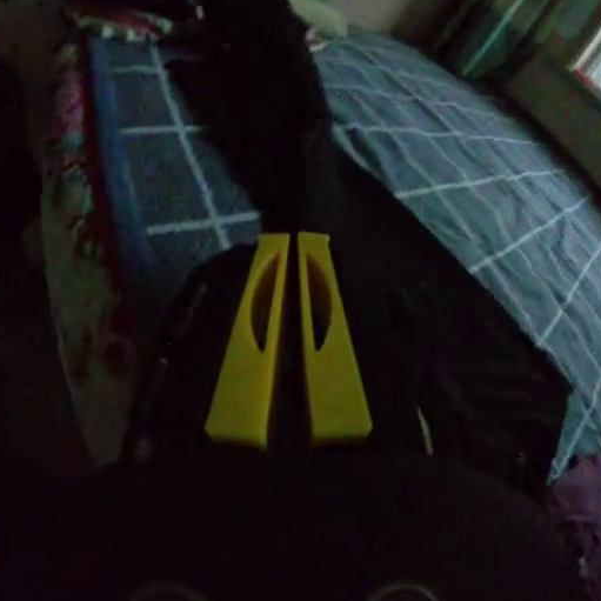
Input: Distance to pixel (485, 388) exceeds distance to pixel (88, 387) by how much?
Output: around 168 mm
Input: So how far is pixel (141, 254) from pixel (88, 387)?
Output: around 184 mm
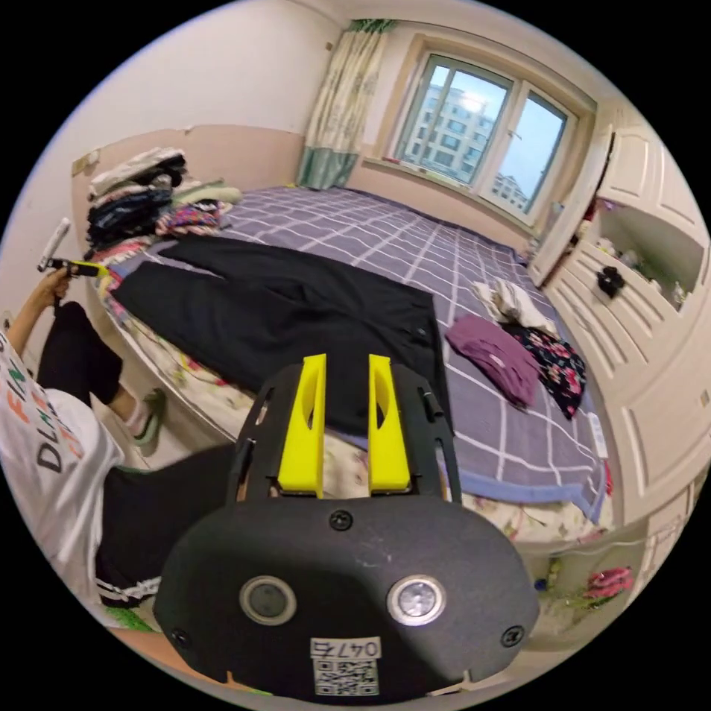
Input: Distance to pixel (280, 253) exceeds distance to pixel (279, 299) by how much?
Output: around 212 mm
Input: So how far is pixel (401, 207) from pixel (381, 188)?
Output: around 359 mm
